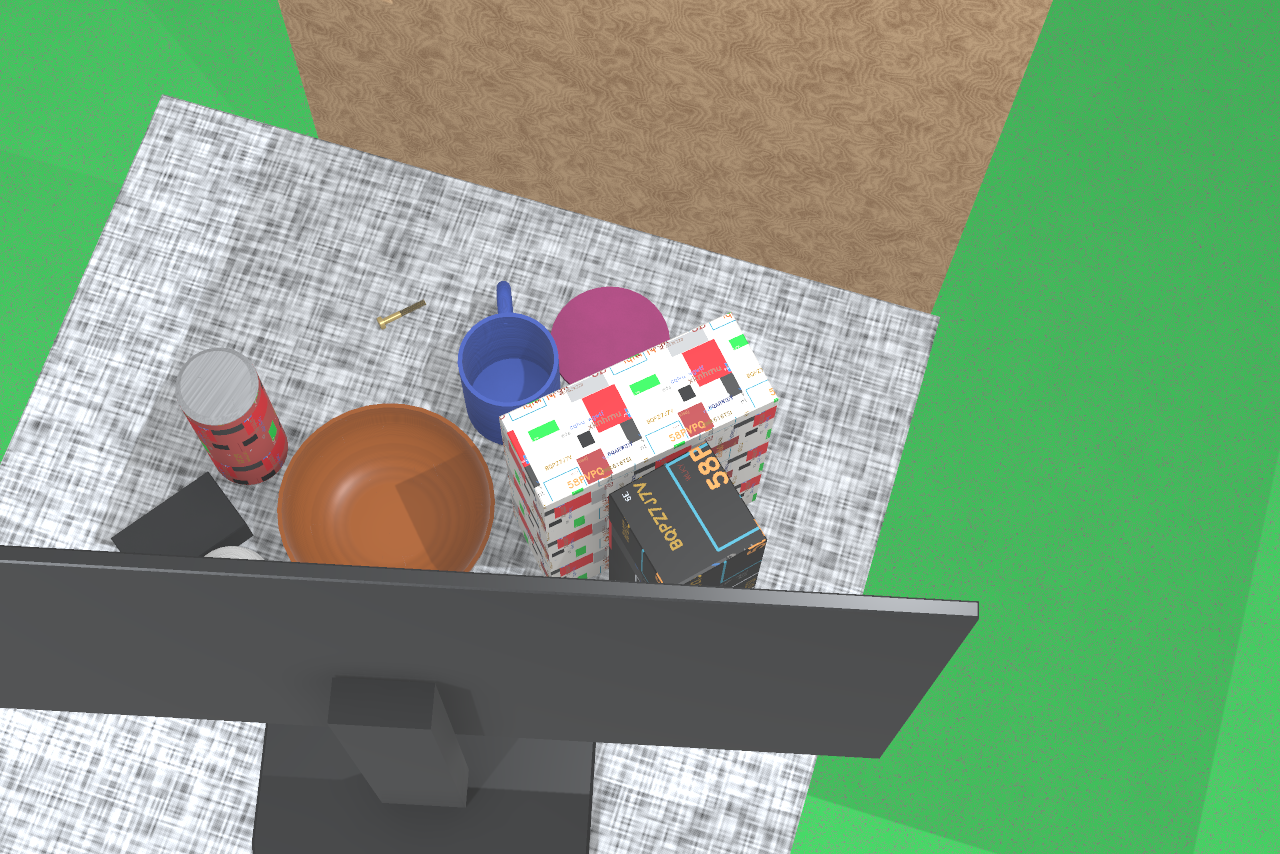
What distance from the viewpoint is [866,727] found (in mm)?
1129

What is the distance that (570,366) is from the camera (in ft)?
4.693

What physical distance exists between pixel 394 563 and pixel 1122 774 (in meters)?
0.978

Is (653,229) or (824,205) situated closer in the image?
(824,205)

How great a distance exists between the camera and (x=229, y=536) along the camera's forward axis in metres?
1.361

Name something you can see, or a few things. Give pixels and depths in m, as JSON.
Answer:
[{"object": "bowl", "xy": [387, 493], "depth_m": 1.397}, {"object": "block", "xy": [187, 523], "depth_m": 1.362}]

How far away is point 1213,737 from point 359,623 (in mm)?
1341

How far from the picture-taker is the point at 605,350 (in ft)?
4.707

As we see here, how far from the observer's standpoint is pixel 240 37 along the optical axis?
232.2cm

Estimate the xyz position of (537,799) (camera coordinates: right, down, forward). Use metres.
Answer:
(-0.067, 0.245, 1.323)

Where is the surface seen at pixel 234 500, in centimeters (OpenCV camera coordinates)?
(-28.2, 5.1, 139.8)

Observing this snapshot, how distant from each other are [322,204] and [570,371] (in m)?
0.226

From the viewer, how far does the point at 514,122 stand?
71.39 inches

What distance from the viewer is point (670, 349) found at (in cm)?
121.8

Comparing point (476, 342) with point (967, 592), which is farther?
point (967, 592)

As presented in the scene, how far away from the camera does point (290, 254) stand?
4.792 ft

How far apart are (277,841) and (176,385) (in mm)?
304

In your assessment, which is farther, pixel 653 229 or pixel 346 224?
pixel 653 229
